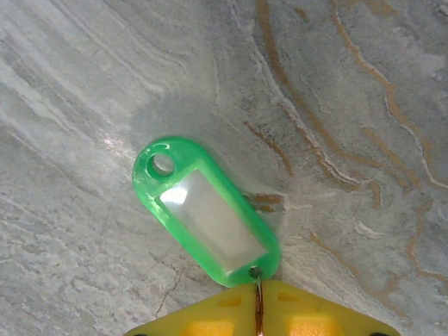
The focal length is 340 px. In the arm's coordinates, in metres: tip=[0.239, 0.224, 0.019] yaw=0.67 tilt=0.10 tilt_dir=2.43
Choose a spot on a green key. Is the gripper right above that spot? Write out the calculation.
Green key: at (205, 214)
Where the gripper would land: (260, 283)
Offset right in the picture ≈ -0.014 m
Offset up in the picture ≈ 0.024 m
Picture right, in the arm's axes = (cos(yaw), sin(yaw)) = (cos(0.67), sin(0.67)) = (0.784, 0.621)
Picture up, in the arm's axes = (-sin(yaw), cos(yaw)) = (-0.621, 0.784)
Move = offset right × picture right + offset up × picture up = -0.014 × (0.784, 0.621) + 0.024 × (-0.621, 0.784) = (-0.026, 0.010) m
New position = tip + move = (0.239, 0.224) + (-0.026, 0.010) = (0.213, 0.234) m
Length of the move = √((-0.026)² + 0.010²) = 0.028 m
Lined up (within 0.02 m)? 0.028 ≥ 0.02, so no
